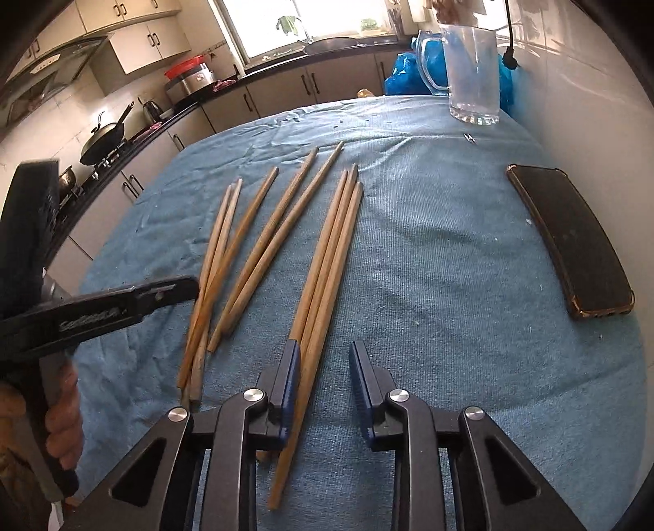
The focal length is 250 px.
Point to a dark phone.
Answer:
[572,241]

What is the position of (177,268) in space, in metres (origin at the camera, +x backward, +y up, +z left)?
(-0.214, 0.013, 0.141)

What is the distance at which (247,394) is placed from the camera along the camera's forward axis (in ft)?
0.256

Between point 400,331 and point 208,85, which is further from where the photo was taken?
point 208,85

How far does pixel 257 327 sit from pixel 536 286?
18.4cm

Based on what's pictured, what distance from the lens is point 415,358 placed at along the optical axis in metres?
0.120

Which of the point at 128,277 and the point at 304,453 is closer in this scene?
the point at 304,453

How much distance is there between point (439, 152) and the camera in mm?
217

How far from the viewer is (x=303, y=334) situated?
140 mm

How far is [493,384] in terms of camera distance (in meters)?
0.098

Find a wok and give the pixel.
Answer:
(102, 139)

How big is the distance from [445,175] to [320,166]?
0.128 metres

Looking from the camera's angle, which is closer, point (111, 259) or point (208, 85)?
point (111, 259)

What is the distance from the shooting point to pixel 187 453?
0.177ft

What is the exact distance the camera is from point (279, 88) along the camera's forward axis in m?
1.082

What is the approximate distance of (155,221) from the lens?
0.967ft

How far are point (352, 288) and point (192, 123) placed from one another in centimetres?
161.8

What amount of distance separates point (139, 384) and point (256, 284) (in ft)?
0.427

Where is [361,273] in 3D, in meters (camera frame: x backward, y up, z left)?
(-0.158, 0.005, -0.025)
